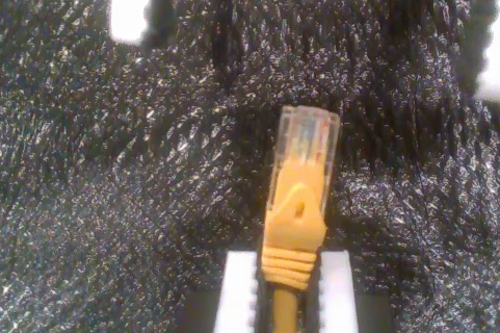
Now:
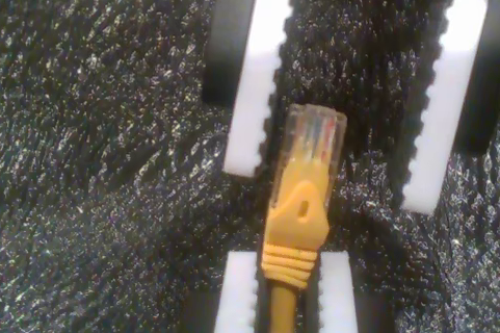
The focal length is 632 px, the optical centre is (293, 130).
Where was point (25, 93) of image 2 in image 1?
[0, 90]
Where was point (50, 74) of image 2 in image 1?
[23, 69]
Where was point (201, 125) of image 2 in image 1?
[174, 109]
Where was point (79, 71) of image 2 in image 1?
[51, 64]
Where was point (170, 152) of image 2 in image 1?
[146, 138]
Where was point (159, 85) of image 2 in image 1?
[131, 73]
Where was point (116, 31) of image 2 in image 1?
[86, 23]
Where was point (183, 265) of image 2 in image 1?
[166, 247]
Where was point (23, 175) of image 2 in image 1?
[3, 170]
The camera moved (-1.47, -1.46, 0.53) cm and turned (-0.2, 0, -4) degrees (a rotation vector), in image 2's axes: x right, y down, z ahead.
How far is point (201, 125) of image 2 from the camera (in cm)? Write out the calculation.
Match in image 1: (174, 109)
Lens distortion: small
With the camera's turn undone = (174, 109) rotated by (0.2, 0, 4) degrees = (176, 99)
Parallax in y = 99 - 125 = -26 px
Pixels from centre = 99 - 130 = -31 px
Depth = (focal length · move down - pixels from centre · move ahead) / parallax = (632 · (-1.46) - (-31) · 0.53) / (-26) = (-922.72 - (-16.43)) / (-26) = -906.29 / (-26) = 34.9 cm
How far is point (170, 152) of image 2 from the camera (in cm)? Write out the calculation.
Match in image 1: (146, 138)
Lens distortion: small
With the camera's turn undone = (146, 138) rotated by (0.2, 0, 4) degrees = (146, 126)
Parallax in y = 126 - 152 = -26 px
Pixels from centre = 126 - 130 = -4 px
Depth = (focal length · move down - pixels from centre · move ahead) / parallax = (632 · (-1.46) - (-4) · 0.53) / (-26) = (-922.72 - (-2.12)) / (-26) = -920.6 / (-26) = 35.4 cm
